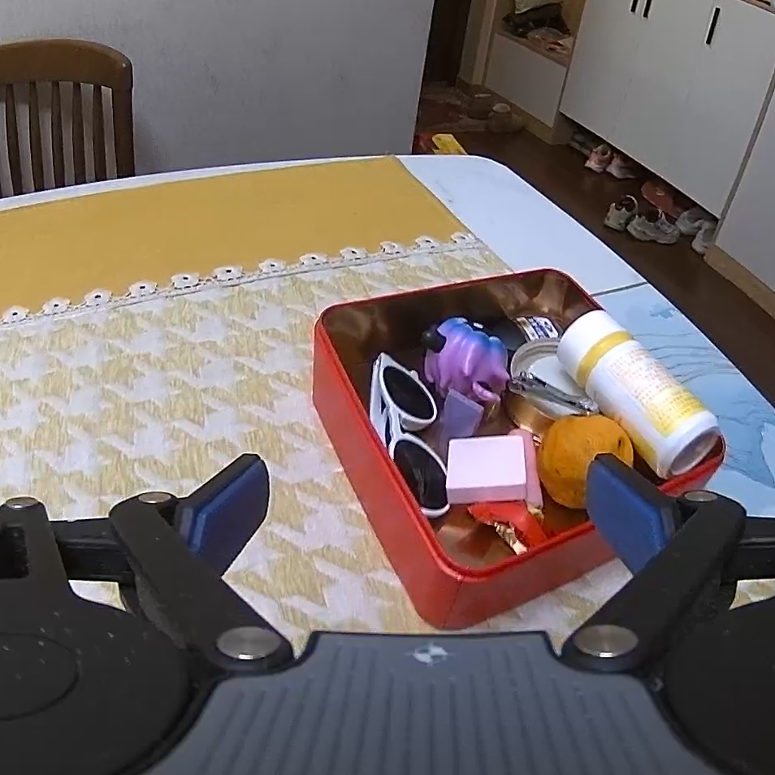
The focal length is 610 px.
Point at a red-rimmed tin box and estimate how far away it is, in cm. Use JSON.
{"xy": [459, 573], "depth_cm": 23.5}
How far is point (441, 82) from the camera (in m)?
3.121
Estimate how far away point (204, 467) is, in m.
0.322
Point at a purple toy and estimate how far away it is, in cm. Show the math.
Location: (464, 357)
Opposite edges: (424, 364), (507, 358)
Span in the image = √((507 - 424)² + (364 - 358)²) = 83 px
Real span ≈ 4.9 cm
Distance from the camera = focal length × real span / span in the image = 610 × 4.9 / 83 = 36.0 cm
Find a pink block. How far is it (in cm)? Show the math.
Location: (486, 467)
Opposite edges: (448, 471), (526, 466)
Span in the image = √((526 - 448)² + (471 - 466)²) = 78 px
Real span ≈ 4.1 cm
Distance from the camera = focal length × real span / span in the image = 610 × 4.1 / 78 = 32.1 cm
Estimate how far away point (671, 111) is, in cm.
210.7
